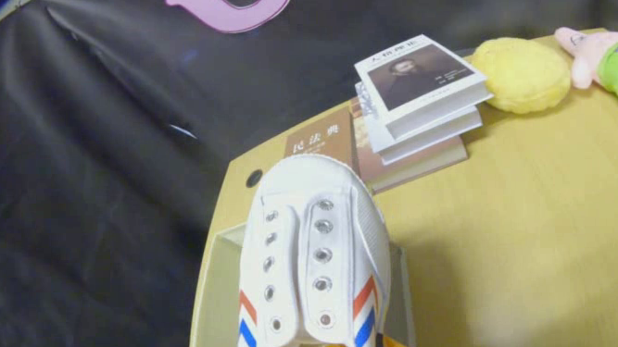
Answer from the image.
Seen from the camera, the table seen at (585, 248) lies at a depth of 23.5cm.
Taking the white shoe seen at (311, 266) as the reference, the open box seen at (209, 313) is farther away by 17.9cm.
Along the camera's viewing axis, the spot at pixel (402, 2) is 63.9cm out.
